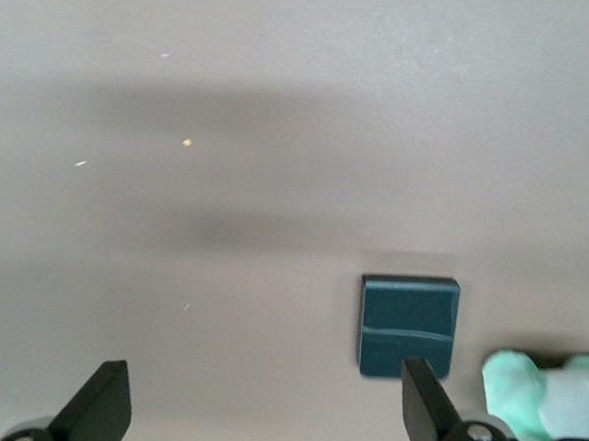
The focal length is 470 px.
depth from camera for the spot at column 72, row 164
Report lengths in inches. 13.2
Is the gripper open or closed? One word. Open
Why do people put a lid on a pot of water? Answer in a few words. To boil it faster
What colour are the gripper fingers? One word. Black
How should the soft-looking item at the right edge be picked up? Grip it gently around its middle so it isn't squashed too much.
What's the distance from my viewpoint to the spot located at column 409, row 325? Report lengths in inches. 13.8
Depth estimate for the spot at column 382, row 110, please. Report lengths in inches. 12.3
